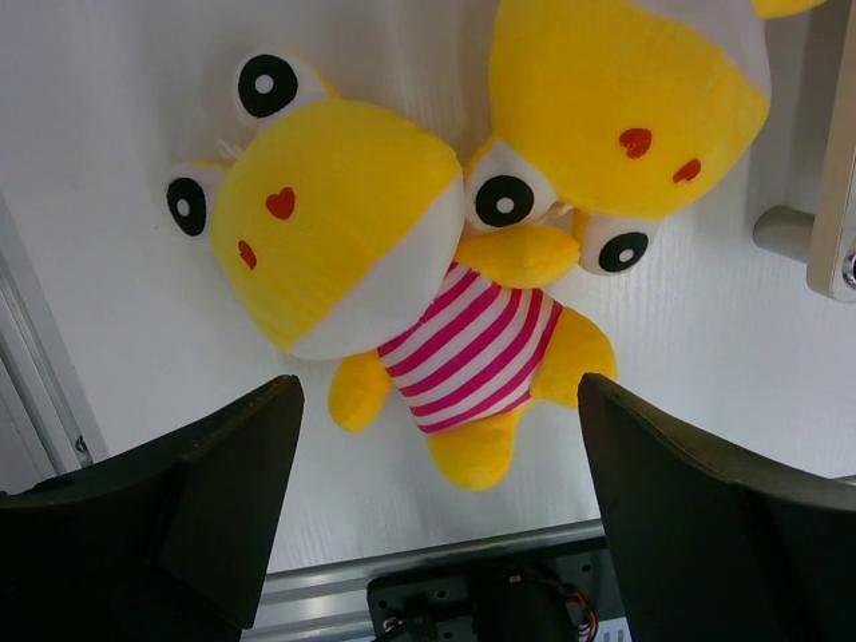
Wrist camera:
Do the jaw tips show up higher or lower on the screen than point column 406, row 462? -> higher
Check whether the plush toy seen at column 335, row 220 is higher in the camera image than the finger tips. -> yes
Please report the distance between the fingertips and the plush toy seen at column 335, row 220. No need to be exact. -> 0.07 m
